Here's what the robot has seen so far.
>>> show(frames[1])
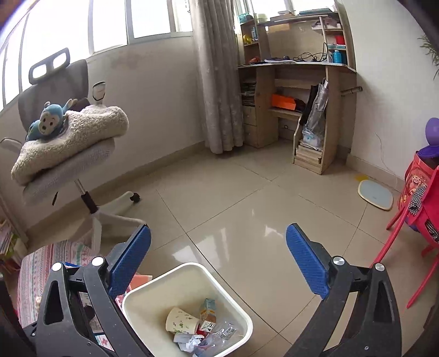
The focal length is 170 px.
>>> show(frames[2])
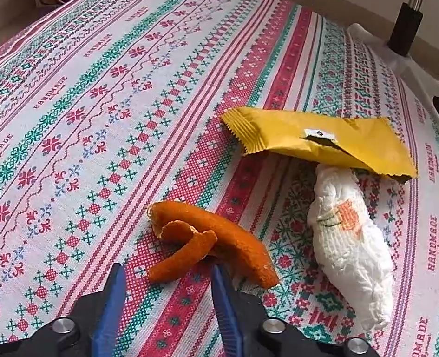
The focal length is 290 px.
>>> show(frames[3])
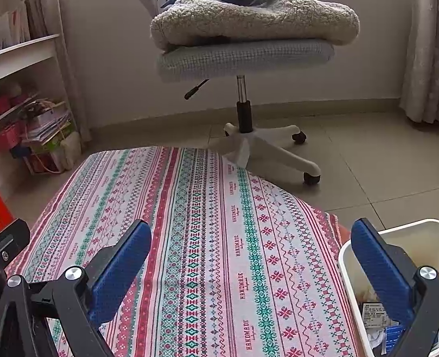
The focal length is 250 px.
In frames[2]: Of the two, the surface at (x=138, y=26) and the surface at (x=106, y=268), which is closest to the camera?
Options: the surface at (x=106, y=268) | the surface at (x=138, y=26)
the surface at (x=106, y=268)
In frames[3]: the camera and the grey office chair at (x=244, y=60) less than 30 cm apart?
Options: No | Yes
No
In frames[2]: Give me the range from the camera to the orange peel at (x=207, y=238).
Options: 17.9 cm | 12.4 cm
12.4 cm
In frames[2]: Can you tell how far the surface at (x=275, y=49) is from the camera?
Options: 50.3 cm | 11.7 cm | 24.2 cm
24.2 cm
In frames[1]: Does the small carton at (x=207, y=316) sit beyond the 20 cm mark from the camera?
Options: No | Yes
Yes
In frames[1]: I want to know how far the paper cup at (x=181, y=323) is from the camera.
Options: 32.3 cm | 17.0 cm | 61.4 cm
32.3 cm
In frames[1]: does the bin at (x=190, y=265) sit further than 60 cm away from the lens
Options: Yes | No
No
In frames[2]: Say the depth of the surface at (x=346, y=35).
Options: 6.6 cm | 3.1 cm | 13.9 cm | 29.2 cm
29.2 cm
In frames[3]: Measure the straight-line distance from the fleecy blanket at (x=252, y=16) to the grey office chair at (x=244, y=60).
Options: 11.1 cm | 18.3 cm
11.1 cm
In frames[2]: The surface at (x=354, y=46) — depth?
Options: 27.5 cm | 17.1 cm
27.5 cm
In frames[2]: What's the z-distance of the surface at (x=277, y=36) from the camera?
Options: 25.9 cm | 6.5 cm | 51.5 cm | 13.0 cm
25.9 cm
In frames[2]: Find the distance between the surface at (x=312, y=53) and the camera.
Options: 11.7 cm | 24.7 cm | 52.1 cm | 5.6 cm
24.7 cm
